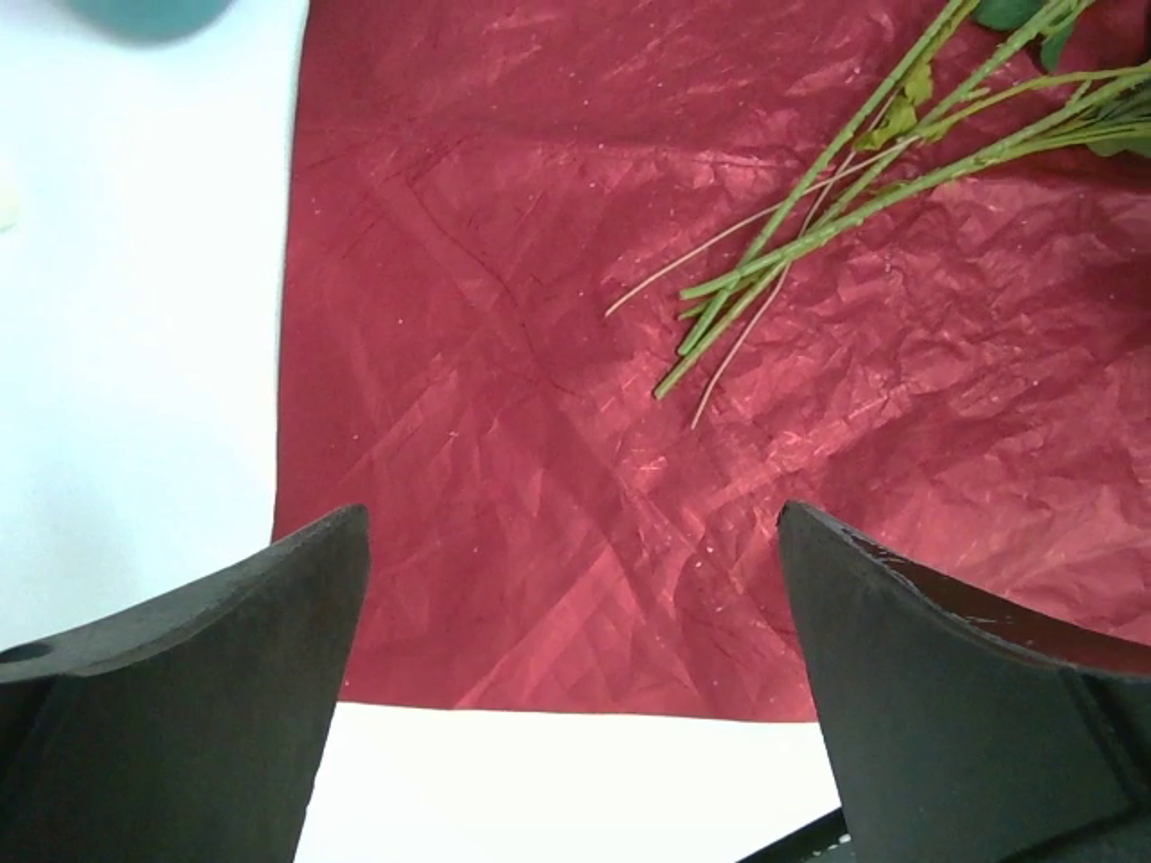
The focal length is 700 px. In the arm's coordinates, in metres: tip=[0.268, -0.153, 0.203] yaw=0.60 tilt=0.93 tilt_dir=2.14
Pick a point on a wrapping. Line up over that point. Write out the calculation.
Wrapping: pixel (509, 160)
Where the gripper would land: (562, 492)
Error right in the image ≈ -0.025 m
Error up in the image ≈ 0.161 m
Image right, in the arm's axes = (cos(yaw), sin(yaw)) = (cos(0.60), sin(0.60)) = (0.825, 0.565)
Image up, in the arm's axes = (-sin(yaw), cos(yaw)) = (-0.565, 0.825)
Move = error right · image right + error up · image up = -0.025 · (0.825, 0.565) + 0.161 · (-0.565, 0.825) = (-0.112, 0.119) m
Target = tip + move = (0.268, -0.153) + (-0.112, 0.119) = (0.156, -0.034) m
Distance to move = √((-0.112)² + 0.119²) = 0.163 m
Lined up to begin with (within 0.02 m)? 0.163 ≥ 0.02, so no
